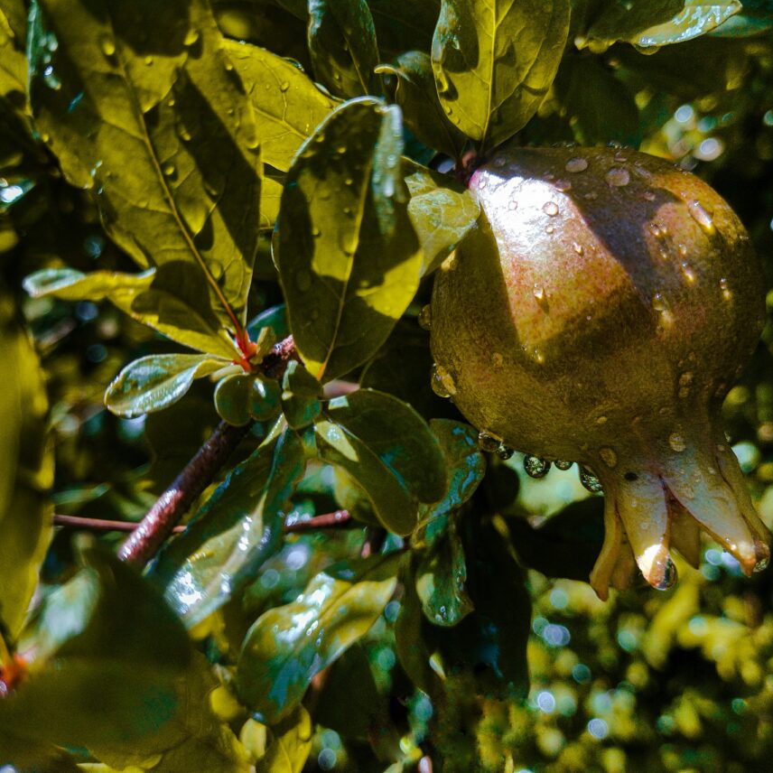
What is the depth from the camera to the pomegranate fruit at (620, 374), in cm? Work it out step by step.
Edges: (598, 148), (600, 600)
Physical size parallel to the image plane ≈ 8.2 cm
Apparent size = √((600 - 598)² + (600 - 148)²) = 452 px
Focal length ≈ 1200 px
Distance from the camera = focal length · physical size / apparent size = 1200 · 8.2 / 452 = 21.8 cm
